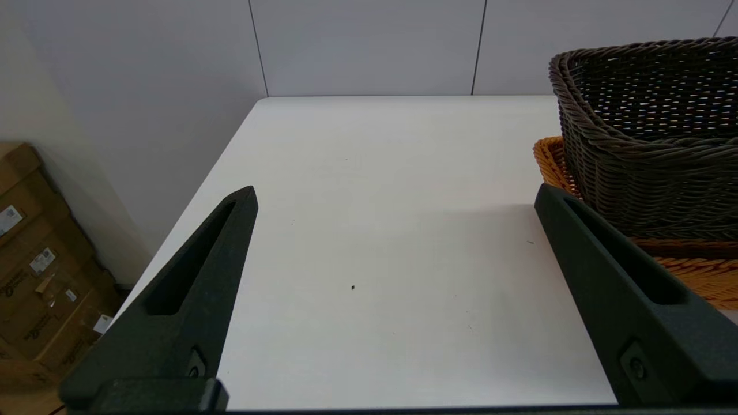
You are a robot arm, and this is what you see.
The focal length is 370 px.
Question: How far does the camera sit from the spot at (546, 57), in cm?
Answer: 67.0 cm

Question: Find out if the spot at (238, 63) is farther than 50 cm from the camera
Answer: Yes

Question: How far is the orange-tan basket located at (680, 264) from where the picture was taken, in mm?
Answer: 269 mm

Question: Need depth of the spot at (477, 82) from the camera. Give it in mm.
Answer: 699 mm

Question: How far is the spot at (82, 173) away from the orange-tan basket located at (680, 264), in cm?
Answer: 114.5 cm

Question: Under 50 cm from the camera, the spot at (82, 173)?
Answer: No

